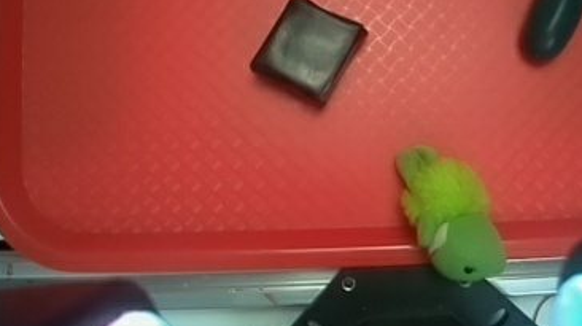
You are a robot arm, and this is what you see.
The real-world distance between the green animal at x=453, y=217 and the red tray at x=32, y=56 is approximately 25.0 centimetres.
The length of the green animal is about 7.3 centimetres.
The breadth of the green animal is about 4.1 centimetres.
